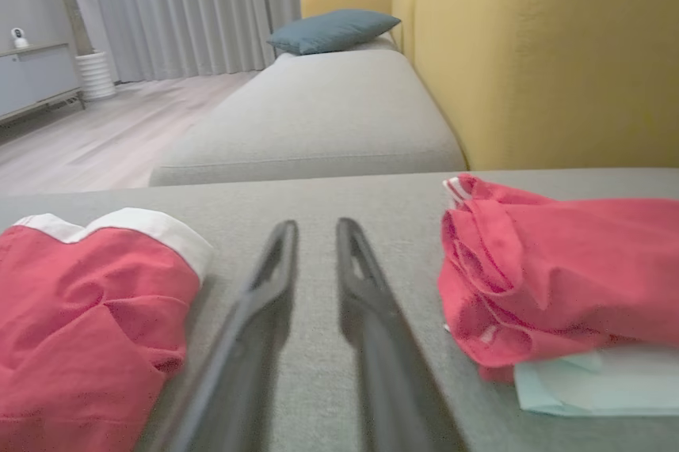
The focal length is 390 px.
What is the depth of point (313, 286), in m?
0.271
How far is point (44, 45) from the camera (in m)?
2.602
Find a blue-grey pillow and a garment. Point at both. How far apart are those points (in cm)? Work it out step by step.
Blue-grey pillow: pixel (324, 33), depth ≈ 164.3 cm
Garment: pixel (43, 354), depth ≈ 18.3 cm
Offset across the image ≈ 80.1 cm
Depth offset = 164.3 − 18.3 = 146.0 cm
Straight-line distance = √(offset across the image² + depth offset²) = √(80.1² + 146.0²) = 166.5 cm
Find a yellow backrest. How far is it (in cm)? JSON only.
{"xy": [585, 25], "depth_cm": 45.0}
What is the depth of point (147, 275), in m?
0.239
